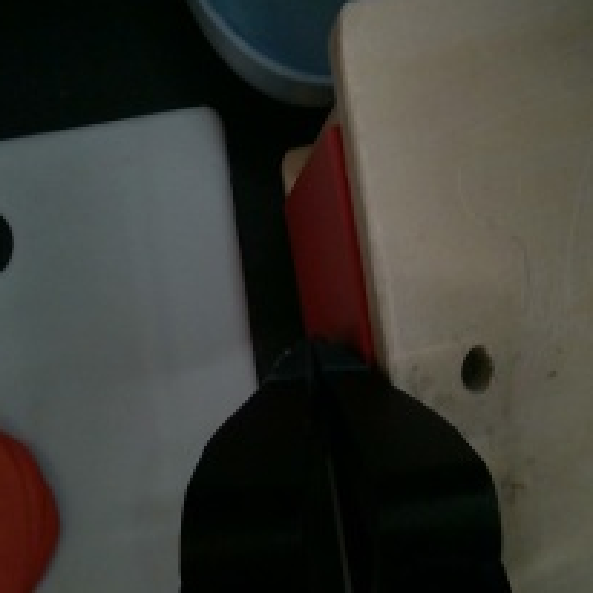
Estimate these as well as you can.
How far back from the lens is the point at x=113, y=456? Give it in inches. Roughly 7.7 in from the viewpoint.
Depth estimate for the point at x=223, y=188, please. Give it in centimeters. Looks like 20.9 cm.
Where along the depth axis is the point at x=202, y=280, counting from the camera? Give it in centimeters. It's 20.6 cm away.
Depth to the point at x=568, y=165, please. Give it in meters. Approximately 0.116 m.
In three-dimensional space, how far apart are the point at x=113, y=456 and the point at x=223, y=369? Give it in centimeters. ~5.6 cm
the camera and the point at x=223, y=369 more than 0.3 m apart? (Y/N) N
